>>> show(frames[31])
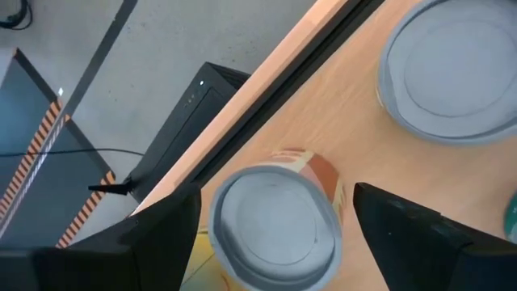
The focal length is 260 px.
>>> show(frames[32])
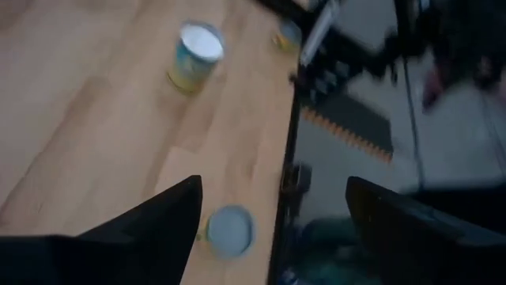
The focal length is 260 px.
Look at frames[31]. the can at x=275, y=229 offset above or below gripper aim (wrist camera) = Down by 2.9 cm
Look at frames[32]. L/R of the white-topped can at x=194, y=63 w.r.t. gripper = Left
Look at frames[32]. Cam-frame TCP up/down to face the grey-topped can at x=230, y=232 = Down
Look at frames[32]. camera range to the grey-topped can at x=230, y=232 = 37.7 cm
